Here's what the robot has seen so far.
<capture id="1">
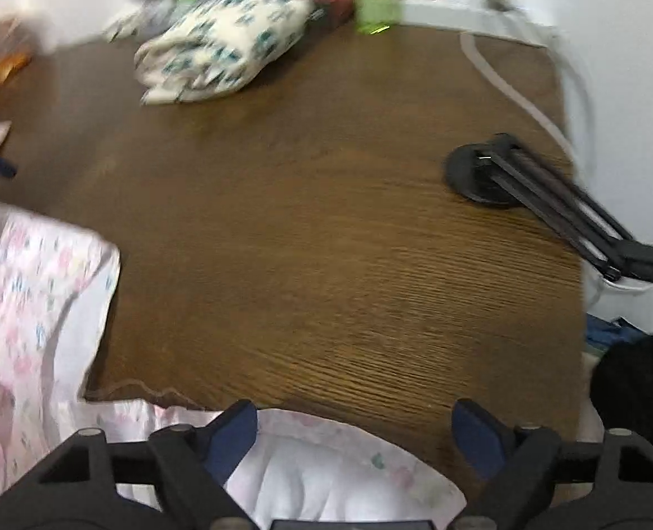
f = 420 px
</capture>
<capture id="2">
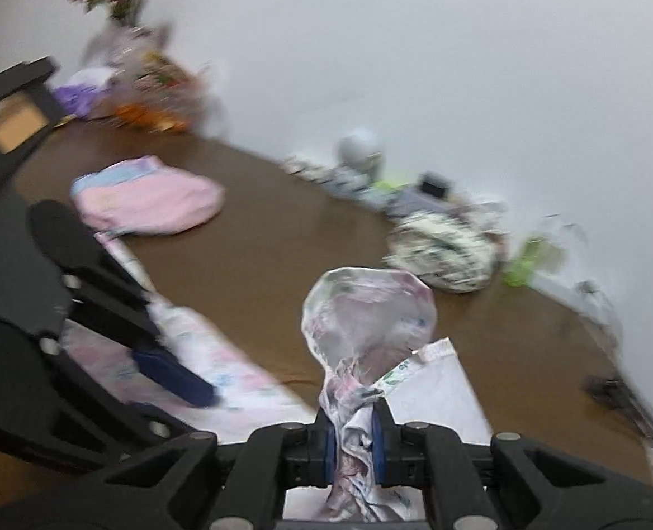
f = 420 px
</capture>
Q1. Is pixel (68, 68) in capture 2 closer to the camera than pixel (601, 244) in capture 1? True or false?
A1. false

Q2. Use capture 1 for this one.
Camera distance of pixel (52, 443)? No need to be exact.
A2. 17cm

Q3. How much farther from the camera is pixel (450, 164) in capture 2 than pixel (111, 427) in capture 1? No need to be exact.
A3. 56cm

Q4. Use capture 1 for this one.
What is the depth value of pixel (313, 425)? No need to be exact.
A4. 16cm

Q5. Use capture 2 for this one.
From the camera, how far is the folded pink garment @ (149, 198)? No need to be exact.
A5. 46cm

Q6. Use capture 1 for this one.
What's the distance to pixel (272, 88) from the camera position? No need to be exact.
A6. 35cm

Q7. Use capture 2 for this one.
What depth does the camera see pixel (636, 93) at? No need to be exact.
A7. 54cm

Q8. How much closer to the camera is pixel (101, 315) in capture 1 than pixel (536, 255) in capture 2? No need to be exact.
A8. 42cm

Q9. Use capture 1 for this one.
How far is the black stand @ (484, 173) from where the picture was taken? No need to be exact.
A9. 23cm

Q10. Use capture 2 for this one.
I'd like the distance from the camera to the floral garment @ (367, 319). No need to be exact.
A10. 16cm

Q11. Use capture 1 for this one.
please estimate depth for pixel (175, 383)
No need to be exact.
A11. 19cm

